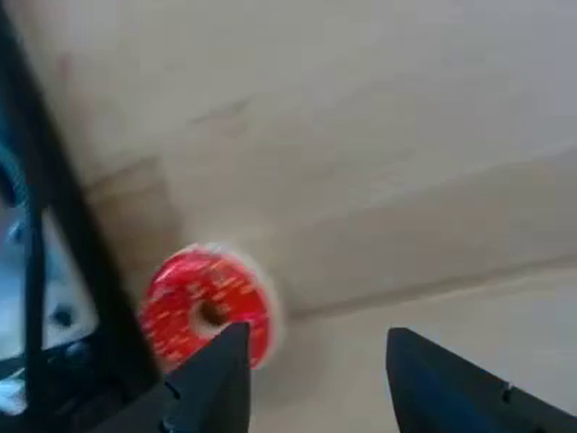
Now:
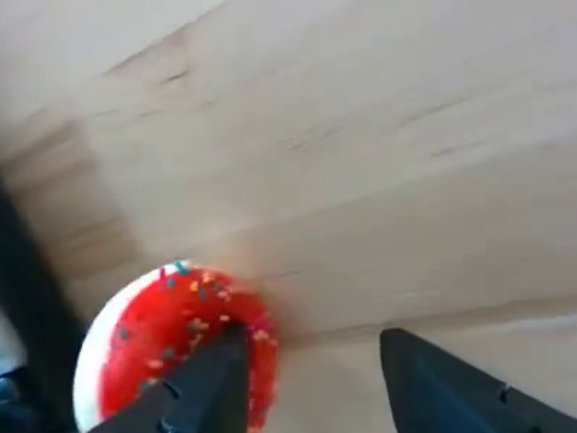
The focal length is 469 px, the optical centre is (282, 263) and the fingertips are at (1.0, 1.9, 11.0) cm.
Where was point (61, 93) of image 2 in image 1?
[144, 138]
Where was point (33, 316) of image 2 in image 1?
[103, 296]
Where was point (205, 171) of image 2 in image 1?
[244, 189]
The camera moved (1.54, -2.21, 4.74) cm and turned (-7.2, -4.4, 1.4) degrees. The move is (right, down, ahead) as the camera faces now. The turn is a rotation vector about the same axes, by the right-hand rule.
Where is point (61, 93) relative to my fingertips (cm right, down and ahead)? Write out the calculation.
Same point in image 1: (144, 138)
Lens distortion: small
With the camera's turn undone = (144, 138) rotated by (7.2, 4.4, -1.4) degrees = (174, 79)
Disparity in x = 174 - 61 = 113 px
Pixels from centre = 174 - 282 = -108 px
Depth = (focal length * move right - pixels from centre * move ahead) / disparity = (469 * 1.54 - (-108) * 4.74) / 113 = (722.26 - (-511.92)) / 113 = 1234.18 / 113 = 10.9 cm
Right of the camera = (x - centre x) * depth / focal length = (61 - 282) * 10.9 / 469 = -5.1 cm
Down from the camera = (y - centre y) * depth / focal length = (93 - 263) * 10.9 / 469 = -4.0 cm
Offset = (right, down, depth) - fingertips = (-5.1, -4.0, 10.9) - (1.0, 1.9, 11.0) = (-6.1, -5.9, -0.1) cm
If I closed now, would that point be between the fingertips? no
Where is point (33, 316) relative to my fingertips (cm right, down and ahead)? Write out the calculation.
Same point in image 1: (103, 296)
Lens distortion: small
With the camera's turn undone = (103, 296) rotated by (7.2, 4.4, -1.4) degrees = (144, 241)
Disparity in x = 144 - 33 = 111 px
Pixels from centre = 144 - 282 = -138 px
Depth = (focal length * move right - pixels from centre * move ahead) / disparity = (469 * 1.54 - (-138) * 4.74) / 111 = (722.26 - (-654.12)) / 111 = 1376.38 / 111 = 12.4 cm
Right of the camera = (x - centre x) * depth / focal length = (33 - 282) * 12.4 / 469 = -6.6 cm
Down from the camera = (y - centre y) * depth / focal length = (316 - 263) * 12.4 / 469 = 1.4 cm
Offset = (right, down, depth) - fingertips = (-6.6, 1.4, 12.4) - (1.0, 1.9, 11.0) = (-7.6, -0.5, 1.4) cm
If I closed now, would that point be between the fingertips? no
